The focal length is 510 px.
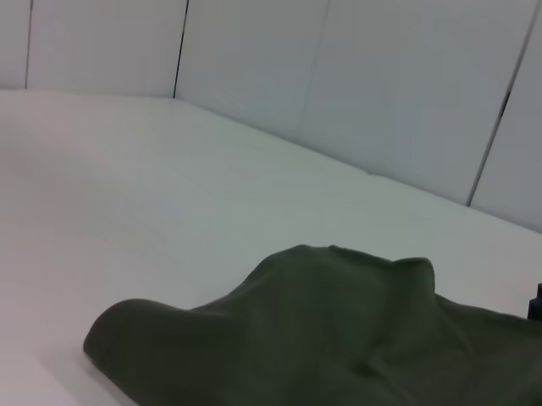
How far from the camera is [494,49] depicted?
2.557 ft

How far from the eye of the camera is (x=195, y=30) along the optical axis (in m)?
1.159

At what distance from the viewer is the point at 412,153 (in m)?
0.892

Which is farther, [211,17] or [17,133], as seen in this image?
[211,17]

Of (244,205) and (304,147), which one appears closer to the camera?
(244,205)

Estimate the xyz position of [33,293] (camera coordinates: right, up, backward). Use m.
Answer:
(-0.158, -0.060, -0.355)

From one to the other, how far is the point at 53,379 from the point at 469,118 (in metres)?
0.730

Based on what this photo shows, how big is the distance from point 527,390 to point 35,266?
1.201 feet

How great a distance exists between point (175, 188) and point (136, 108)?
45.9 cm

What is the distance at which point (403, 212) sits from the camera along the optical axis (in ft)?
2.421

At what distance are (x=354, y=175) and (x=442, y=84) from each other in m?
0.202

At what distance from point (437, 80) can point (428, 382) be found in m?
0.615

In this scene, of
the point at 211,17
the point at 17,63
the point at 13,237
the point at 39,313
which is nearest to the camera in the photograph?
the point at 39,313

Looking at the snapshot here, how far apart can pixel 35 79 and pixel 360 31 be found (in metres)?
0.609

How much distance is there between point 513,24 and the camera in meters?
0.757

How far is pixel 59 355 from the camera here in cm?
30.2

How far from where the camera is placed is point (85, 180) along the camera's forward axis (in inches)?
23.01

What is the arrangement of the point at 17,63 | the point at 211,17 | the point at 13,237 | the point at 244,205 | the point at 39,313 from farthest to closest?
the point at 211,17 → the point at 17,63 → the point at 244,205 → the point at 13,237 → the point at 39,313

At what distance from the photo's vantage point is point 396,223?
67.8 cm

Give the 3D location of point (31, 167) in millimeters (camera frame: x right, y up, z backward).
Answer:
(-266, 44, -593)

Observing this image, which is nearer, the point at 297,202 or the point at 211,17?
the point at 297,202

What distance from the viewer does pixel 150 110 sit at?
1035 millimetres

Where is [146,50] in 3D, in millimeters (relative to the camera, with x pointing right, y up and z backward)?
(-258, 338, -1124)
